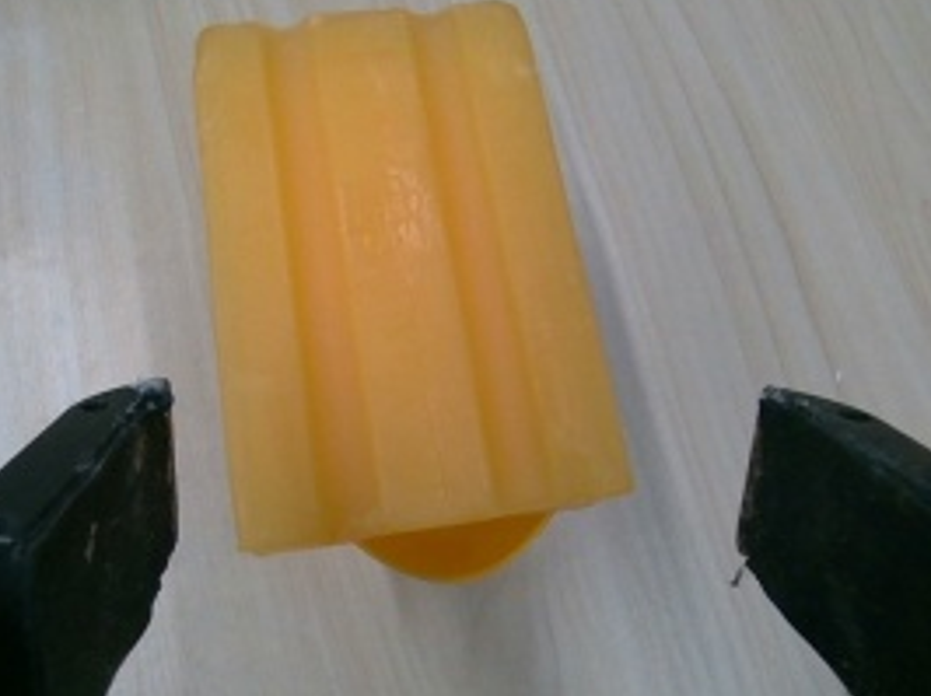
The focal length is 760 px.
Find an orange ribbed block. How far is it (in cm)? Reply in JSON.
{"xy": [418, 396], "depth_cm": 13.6}
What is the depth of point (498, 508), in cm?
13.4
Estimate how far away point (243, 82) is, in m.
0.153
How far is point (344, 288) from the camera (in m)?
0.142
